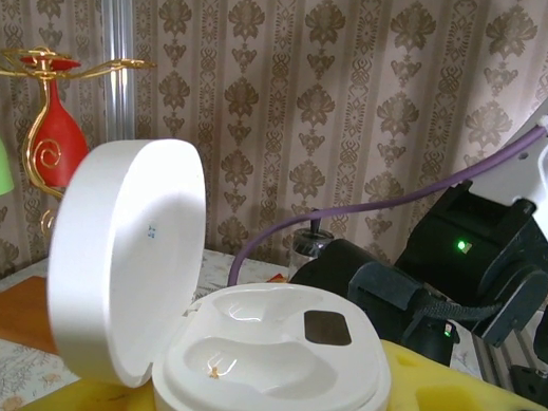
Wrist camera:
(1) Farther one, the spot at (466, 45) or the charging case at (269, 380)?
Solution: The spot at (466, 45) is the more distant one.
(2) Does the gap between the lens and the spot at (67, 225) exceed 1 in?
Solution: Yes
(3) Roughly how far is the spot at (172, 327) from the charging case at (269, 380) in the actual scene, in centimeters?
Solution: Close to 2.3 cm.
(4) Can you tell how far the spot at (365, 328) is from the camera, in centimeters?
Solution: About 7.5 cm.
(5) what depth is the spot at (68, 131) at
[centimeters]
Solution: Estimated at 56.2 cm.
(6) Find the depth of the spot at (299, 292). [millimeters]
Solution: That's 89 mm.
